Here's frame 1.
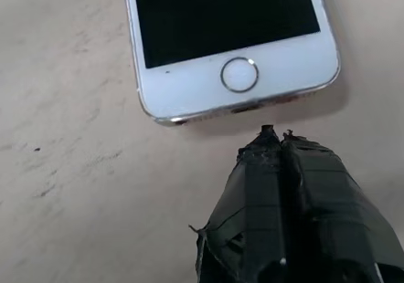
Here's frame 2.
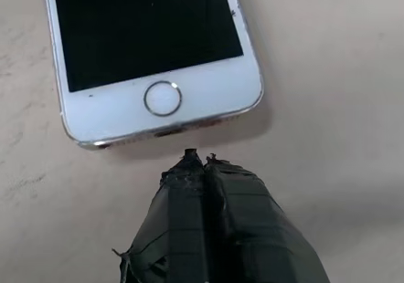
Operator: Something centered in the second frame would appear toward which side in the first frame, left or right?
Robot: right
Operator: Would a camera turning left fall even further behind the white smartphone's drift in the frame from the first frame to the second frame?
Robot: no
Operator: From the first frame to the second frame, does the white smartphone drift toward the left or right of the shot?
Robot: left
